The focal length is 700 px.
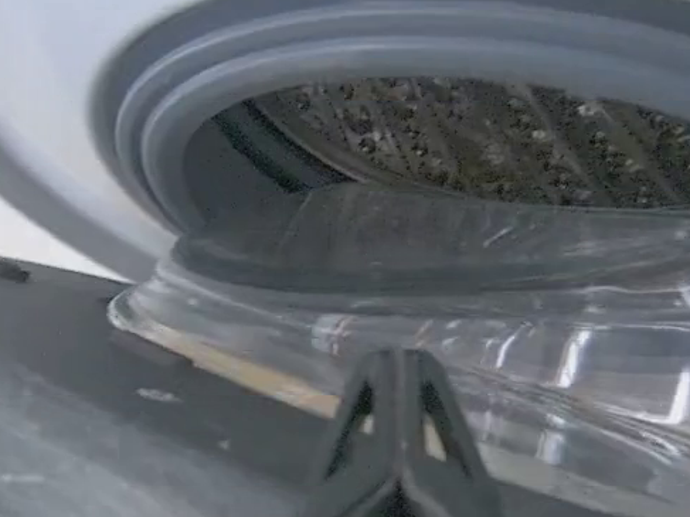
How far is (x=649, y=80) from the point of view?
0.533ft

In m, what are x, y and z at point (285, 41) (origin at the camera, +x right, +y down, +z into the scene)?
(-0.014, -0.054, 0.183)

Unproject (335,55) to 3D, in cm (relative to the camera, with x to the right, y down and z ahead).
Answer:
(-0.2, -5.0, 17.9)

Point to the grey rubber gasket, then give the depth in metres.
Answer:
(560, 55), 0.162 metres

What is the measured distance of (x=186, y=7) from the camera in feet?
0.601

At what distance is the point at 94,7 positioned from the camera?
0.194m

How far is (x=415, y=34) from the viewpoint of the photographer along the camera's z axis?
0.551 ft

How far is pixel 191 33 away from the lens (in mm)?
194

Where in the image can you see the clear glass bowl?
(560, 381)

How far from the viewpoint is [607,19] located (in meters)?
0.153

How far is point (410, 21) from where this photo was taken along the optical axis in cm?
16.5

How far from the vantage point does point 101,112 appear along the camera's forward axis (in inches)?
10.10
